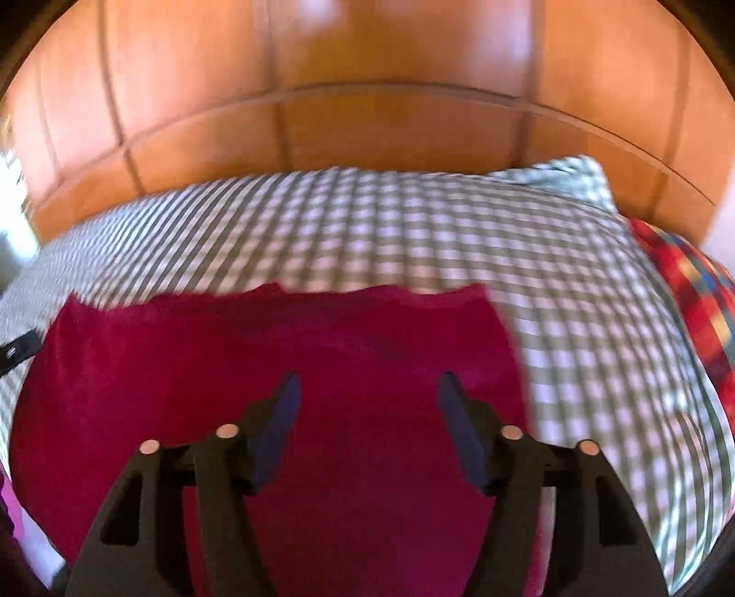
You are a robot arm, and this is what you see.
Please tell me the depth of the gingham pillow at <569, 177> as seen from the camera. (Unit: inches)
14.4 in
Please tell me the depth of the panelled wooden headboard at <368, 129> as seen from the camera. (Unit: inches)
15.4 in
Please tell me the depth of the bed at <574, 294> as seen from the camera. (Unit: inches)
9.1 in
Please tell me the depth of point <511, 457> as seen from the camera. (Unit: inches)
2.5 in
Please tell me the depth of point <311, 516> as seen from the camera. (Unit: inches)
4.6 in
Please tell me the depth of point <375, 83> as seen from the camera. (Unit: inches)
13.1 in
